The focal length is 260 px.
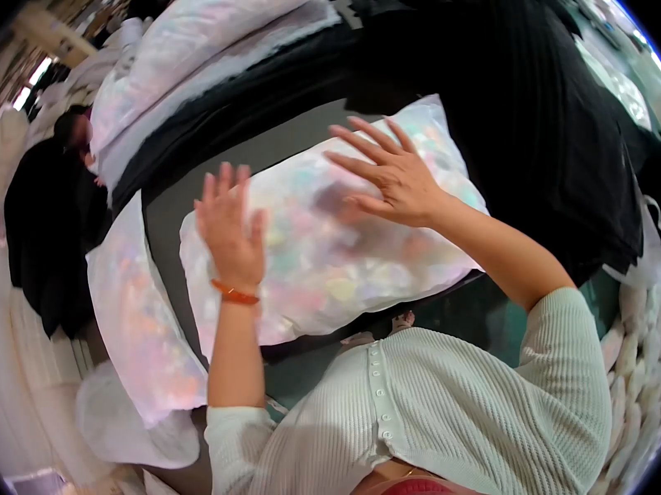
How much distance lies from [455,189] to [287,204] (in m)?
0.262

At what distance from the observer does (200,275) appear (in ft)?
1.362

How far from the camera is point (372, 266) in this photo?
355 mm

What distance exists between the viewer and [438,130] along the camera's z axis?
405 millimetres

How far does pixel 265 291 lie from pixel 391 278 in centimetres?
20.0

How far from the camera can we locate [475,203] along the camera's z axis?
36.4 centimetres

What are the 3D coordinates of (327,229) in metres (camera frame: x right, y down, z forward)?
(-0.004, -0.025, 0.358)

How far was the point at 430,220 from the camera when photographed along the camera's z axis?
27.9cm

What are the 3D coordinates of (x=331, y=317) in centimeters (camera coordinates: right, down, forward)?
(0.2, 10.6, 37.9)

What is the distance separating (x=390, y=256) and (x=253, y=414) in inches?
11.48

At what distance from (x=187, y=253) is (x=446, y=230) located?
17.72 inches

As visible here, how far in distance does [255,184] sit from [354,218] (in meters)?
0.181

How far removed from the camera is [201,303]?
41.4 centimetres

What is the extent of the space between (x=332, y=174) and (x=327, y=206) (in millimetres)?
48

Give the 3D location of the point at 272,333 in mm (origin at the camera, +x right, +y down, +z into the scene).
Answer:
(-100, 150, 418)

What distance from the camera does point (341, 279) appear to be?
36.1cm

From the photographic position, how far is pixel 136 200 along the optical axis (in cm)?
59.4

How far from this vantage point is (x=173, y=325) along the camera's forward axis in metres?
0.530
